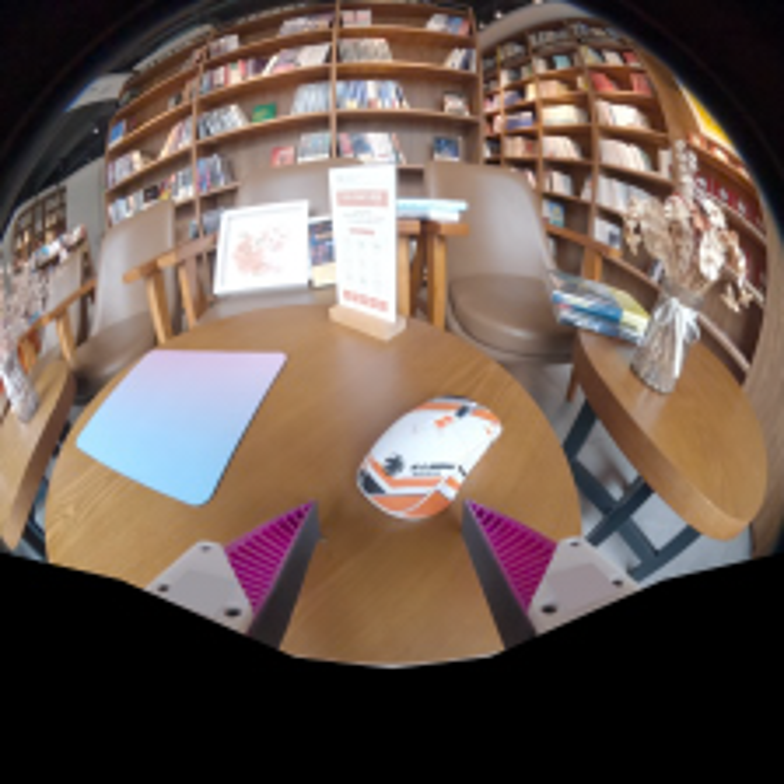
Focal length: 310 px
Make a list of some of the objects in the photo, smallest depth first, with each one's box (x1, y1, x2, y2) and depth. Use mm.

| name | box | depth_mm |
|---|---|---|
| white orange computer mouse | [357, 396, 500, 518] | 200 |
| pink blue mouse pad | [77, 350, 287, 504] | 256 |
| white menu sign stand | [329, 164, 406, 340] | 296 |
| stack of books | [550, 270, 651, 343] | 422 |
| stack of books | [396, 200, 469, 224] | 588 |
| white framed picture | [214, 200, 312, 294] | 773 |
| brown leather chair | [424, 161, 574, 364] | 784 |
| stack of books | [336, 133, 406, 164] | 1277 |

